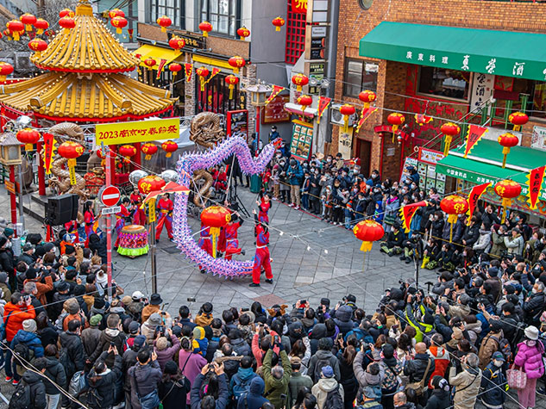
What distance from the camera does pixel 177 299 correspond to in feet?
57.0

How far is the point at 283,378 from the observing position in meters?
10.4

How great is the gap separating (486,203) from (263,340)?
39.8ft

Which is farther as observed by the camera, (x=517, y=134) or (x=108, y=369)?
(x=517, y=134)

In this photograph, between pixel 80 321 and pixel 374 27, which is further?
pixel 374 27

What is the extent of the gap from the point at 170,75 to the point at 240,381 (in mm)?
28962

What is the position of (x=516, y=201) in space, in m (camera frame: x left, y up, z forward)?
(-6.56, 0.09, 19.93)

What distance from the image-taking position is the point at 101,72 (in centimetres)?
2296

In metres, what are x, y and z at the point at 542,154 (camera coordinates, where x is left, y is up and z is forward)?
(-7.45, 1.38, 20.39)

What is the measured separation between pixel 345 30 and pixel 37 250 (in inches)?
562

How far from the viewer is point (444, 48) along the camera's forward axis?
21591 mm

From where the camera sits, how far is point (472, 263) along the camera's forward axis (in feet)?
60.2

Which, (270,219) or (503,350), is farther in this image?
(270,219)

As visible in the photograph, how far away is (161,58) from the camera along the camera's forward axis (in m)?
35.2

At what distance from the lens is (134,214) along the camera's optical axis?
2088cm

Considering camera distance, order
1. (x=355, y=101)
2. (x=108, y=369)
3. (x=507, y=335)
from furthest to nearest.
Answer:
(x=355, y=101)
(x=507, y=335)
(x=108, y=369)

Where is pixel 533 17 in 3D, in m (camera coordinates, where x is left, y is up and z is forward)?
(-7.06, 5.07, 20.02)

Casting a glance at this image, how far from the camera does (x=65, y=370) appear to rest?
1161 centimetres

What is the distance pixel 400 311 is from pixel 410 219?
136 inches

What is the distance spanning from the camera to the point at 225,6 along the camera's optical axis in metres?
31.8

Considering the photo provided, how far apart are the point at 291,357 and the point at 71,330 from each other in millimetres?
3630

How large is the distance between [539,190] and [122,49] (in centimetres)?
1367

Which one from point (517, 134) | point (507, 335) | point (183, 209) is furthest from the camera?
point (517, 134)
